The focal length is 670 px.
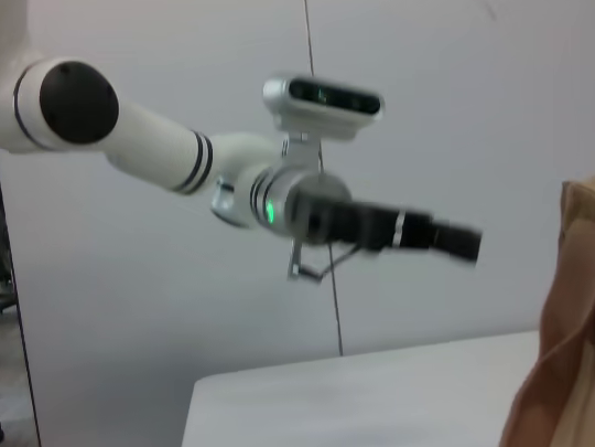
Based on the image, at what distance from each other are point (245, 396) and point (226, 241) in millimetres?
201

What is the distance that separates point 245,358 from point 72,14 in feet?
1.526

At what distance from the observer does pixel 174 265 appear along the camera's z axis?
0.837m

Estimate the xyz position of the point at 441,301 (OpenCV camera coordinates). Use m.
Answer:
(0.191, 0.104, 0.883)

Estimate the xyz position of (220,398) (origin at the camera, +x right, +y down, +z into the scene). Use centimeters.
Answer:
(-8.4, 19.2, 73.7)

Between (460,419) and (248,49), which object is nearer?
(460,419)

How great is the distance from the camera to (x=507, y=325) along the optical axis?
35.13 inches

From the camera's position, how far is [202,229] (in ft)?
2.748

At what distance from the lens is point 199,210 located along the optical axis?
32.91 inches

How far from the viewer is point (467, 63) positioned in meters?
0.861

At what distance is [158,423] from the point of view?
33.56 inches

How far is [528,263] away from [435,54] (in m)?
0.304

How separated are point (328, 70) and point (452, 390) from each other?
0.414 m

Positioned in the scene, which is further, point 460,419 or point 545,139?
point 545,139

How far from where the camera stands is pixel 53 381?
83.6 cm

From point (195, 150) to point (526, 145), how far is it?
0.509m

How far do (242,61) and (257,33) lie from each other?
1.50 inches

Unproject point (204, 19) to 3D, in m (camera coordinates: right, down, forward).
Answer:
(-0.113, -0.248, 0.818)

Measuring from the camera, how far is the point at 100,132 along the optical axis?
481 millimetres

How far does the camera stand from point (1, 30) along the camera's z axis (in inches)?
17.91

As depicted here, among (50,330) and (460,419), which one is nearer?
(460,419)
